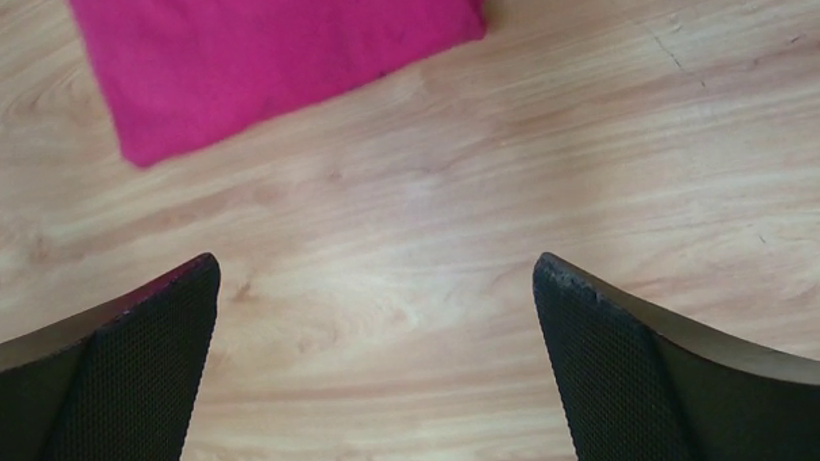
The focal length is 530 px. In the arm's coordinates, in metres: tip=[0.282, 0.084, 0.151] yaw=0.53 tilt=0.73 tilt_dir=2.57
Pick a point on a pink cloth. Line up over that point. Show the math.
Pink cloth: at (233, 2)
Going straight down, the gripper lands at: (480, 186)
Gap right in the image ≈ -0.125 m
Gap up in the image ≈ 0.093 m
Image right, in the arm's axes = (cos(yaw), sin(yaw)) = (cos(0.53), sin(0.53)) = (0.863, 0.506)
Image up, in the arm's axes = (-sin(yaw), cos(yaw)) = (-0.506, 0.863)
Move = gap right · image right + gap up · image up = -0.125 · (0.863, 0.506) + 0.093 · (-0.506, 0.863) = (-0.155, 0.017) m
New position = tip + move = (0.282, 0.084) + (-0.155, 0.017) = (0.127, 0.101) m
Distance to move = √((-0.155)² + 0.017²) = 0.156 m
Lined up before moving (within 0.02 m)? 0.156 ≥ 0.02, so no
